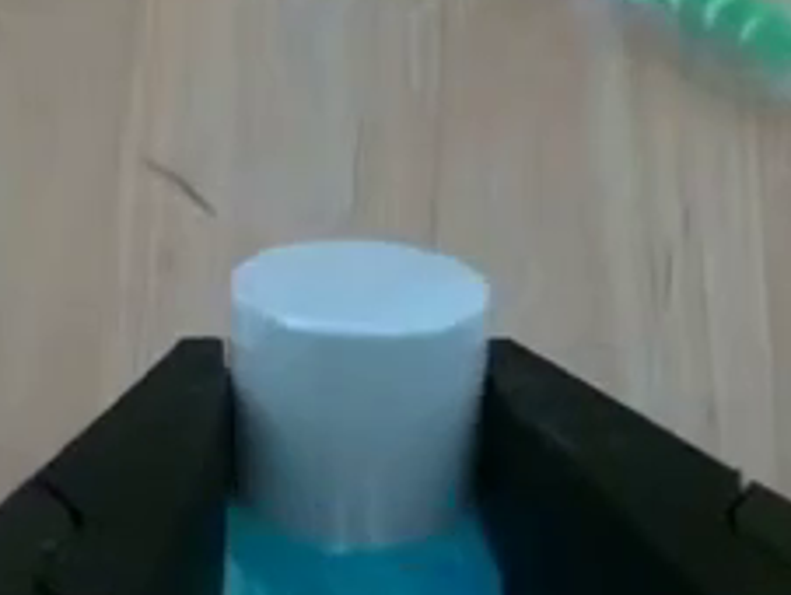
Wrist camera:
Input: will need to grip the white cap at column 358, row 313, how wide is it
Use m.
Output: 0.019 meters
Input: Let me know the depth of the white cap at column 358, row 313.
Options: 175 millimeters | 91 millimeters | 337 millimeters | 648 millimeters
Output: 91 millimeters
